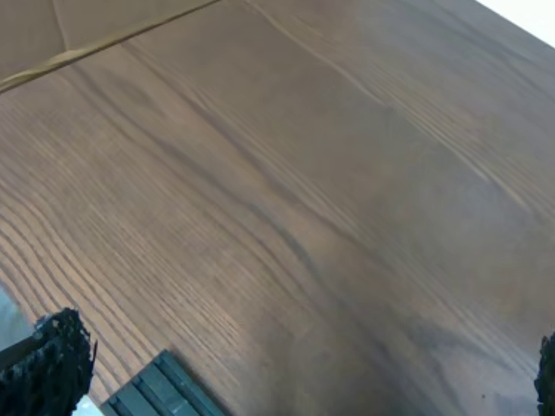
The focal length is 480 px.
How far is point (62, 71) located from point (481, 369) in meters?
0.55

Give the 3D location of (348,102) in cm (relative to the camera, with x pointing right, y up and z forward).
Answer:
(9.0, 13.3, 59.8)

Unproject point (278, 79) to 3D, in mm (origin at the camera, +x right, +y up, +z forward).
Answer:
(3, 164, 608)

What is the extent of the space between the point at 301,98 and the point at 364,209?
0.569ft

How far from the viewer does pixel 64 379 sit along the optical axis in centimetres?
10.0

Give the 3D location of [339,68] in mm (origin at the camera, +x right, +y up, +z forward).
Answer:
(84, 187, 634)

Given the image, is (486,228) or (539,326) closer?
(539,326)

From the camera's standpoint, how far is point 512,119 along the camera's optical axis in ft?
2.03

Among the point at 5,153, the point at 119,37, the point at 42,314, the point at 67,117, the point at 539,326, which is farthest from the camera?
the point at 119,37

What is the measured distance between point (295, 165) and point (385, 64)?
23.3 cm

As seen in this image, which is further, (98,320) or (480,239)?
(480,239)

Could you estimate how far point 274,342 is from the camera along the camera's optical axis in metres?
0.42

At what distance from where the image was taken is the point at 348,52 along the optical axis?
657mm

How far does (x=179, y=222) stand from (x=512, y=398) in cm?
34.4

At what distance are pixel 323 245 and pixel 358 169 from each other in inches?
4.33

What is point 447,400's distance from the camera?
408 millimetres

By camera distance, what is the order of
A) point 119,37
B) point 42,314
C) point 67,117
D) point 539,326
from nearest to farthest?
point 42,314
point 539,326
point 67,117
point 119,37

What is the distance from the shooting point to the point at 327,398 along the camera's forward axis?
1.315ft

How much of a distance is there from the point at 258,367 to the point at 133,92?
345 millimetres

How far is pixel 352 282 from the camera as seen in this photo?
1.513 ft

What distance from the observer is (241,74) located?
605 millimetres

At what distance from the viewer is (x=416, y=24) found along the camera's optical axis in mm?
715

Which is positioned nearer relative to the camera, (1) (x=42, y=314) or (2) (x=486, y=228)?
(1) (x=42, y=314)
